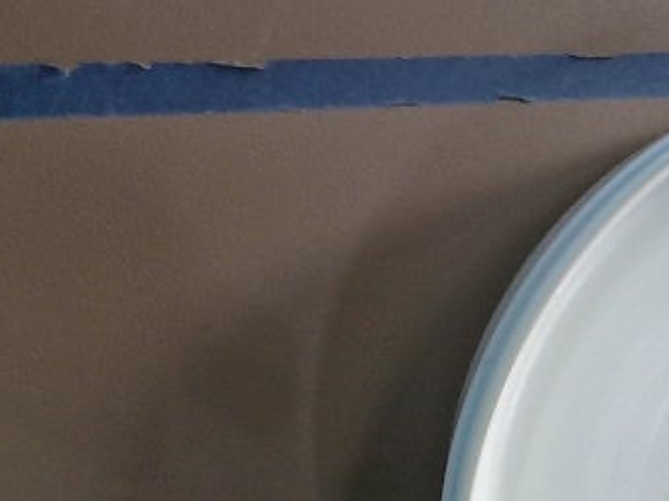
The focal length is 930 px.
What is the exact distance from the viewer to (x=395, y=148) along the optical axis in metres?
0.183

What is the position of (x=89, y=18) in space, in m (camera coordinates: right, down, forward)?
(-0.043, -0.041, 0.167)

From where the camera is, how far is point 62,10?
166mm

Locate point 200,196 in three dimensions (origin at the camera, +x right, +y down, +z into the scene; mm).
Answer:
(-25, -10, 178)

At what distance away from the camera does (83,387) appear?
18.1 centimetres

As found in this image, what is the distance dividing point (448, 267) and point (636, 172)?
0.042 meters

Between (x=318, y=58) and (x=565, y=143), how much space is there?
0.055m

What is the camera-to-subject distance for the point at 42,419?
0.181 metres

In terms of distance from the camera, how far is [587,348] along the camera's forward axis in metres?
0.189

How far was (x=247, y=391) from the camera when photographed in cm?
18.8

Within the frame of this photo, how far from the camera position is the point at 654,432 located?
0.197m

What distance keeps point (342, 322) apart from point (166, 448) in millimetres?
42

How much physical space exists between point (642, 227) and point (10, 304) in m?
0.121

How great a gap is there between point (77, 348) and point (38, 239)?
2.2 centimetres

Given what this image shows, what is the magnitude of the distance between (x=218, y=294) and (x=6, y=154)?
0.149 ft

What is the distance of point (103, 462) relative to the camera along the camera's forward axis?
18.5cm

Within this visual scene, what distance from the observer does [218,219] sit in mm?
179

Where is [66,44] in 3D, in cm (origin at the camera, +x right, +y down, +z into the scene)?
(-4.7, -3.6, 16.7)
